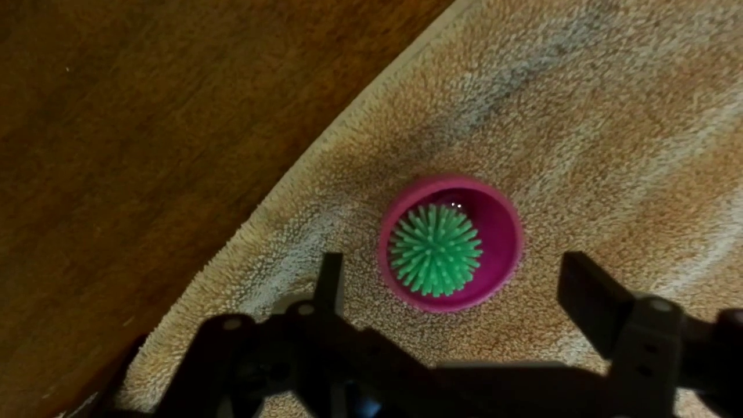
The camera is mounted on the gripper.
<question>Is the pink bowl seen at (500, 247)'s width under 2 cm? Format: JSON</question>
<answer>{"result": false}</answer>
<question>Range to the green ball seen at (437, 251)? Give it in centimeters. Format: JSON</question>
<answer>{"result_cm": 16.7}</answer>
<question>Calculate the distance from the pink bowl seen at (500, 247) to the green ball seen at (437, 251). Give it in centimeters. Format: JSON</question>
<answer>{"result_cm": 2.9}</answer>
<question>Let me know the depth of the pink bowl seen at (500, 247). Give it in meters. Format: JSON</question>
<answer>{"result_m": 0.177}</answer>
